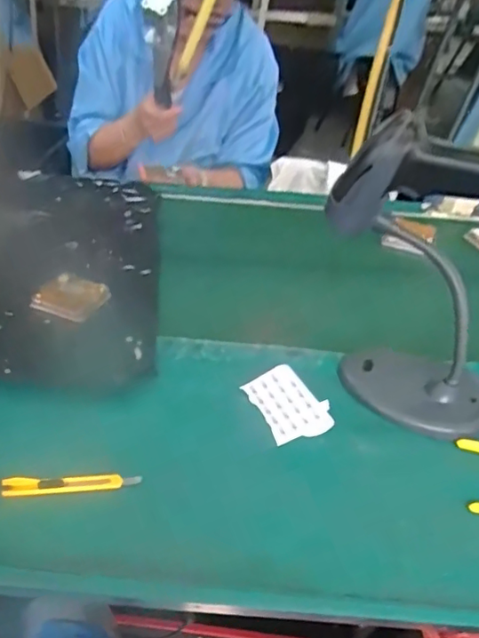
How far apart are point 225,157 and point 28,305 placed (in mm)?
856

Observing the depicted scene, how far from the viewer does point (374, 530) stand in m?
0.491

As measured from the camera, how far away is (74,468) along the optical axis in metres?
0.471

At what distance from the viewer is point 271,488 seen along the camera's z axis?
1.676 feet

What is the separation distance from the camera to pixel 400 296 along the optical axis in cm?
87.4

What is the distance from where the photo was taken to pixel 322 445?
22.24 inches

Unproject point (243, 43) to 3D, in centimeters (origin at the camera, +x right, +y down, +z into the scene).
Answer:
(-2.2, -53.4, 134.5)

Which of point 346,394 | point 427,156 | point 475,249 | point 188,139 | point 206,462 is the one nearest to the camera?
point 206,462

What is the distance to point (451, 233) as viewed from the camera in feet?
3.530

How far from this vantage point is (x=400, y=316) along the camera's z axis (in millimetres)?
843

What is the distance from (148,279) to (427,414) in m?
0.400

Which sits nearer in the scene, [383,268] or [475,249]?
[383,268]

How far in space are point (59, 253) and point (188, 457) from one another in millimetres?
430

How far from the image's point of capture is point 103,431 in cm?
51.4

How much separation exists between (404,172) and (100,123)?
3.048 ft

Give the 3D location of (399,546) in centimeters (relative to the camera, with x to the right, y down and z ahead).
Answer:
(14.4, 21.1, 48.0)

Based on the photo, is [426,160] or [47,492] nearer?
[47,492]

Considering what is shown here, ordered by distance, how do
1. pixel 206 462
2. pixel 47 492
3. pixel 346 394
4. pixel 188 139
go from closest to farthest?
1. pixel 47 492
2. pixel 206 462
3. pixel 346 394
4. pixel 188 139

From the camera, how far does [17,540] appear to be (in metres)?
0.395

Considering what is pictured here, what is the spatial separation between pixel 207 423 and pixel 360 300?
37.4 centimetres

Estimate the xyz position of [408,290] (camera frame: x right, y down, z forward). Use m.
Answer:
(0.232, -0.019, 0.887)

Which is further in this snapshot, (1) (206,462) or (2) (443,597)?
(1) (206,462)

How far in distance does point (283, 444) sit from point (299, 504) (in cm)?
7.3
